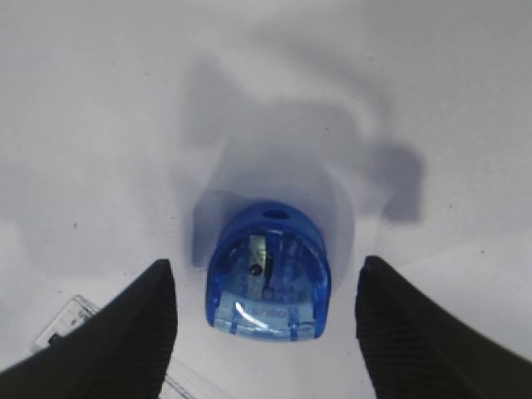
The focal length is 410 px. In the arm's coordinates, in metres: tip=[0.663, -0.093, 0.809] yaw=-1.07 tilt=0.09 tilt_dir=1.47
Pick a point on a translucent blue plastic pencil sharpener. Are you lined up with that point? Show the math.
Translucent blue plastic pencil sharpener: at (268, 282)
Where the gripper would land: (263, 269)
Offset right in the image ~ 0.001 m
Offset up in the image ~ -0.003 m
Image right, in the arm's axes = (cos(yaw), sin(yaw)) = (cos(-1.07), sin(-1.07)) = (0.480, -0.877)
Image up, in the arm's axes = (-sin(yaw), cos(yaw)) = (0.877, 0.480)
Move = offset right * image right + offset up * image up = 0.001 * (0.480, -0.877) + (-0.003) * (0.877, 0.480) = (-0.002, -0.002) m
Goal = tip + move = (0.663, -0.093) + (-0.002, -0.002) = (0.661, -0.095) m
Distance to move = sqrt((-0.002)**2 + (-0.002)**2) = 0.003 m
Lined up (within 0.02 m)? 0.003 < 0.02, so yes
